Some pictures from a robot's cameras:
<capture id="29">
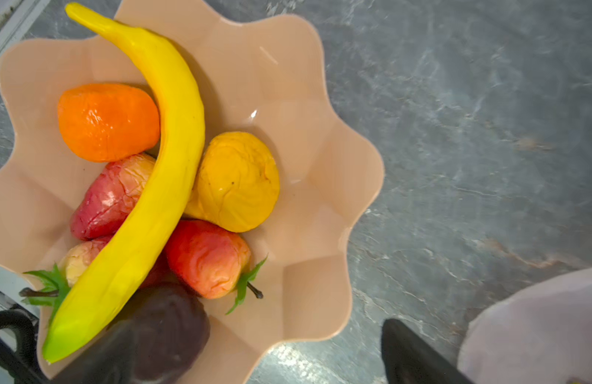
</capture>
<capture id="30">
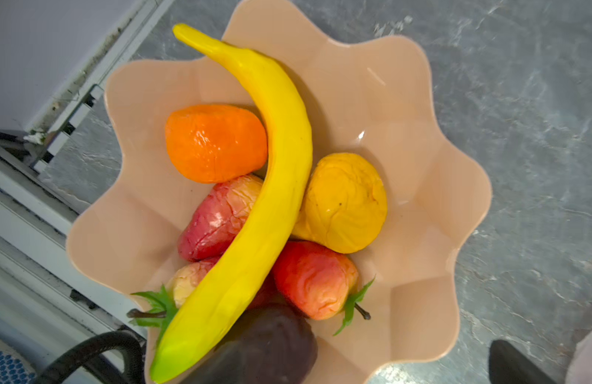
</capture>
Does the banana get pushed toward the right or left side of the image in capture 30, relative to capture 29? Right
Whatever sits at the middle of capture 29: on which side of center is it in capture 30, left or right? Right
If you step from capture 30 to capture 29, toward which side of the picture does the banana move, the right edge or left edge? Left edge
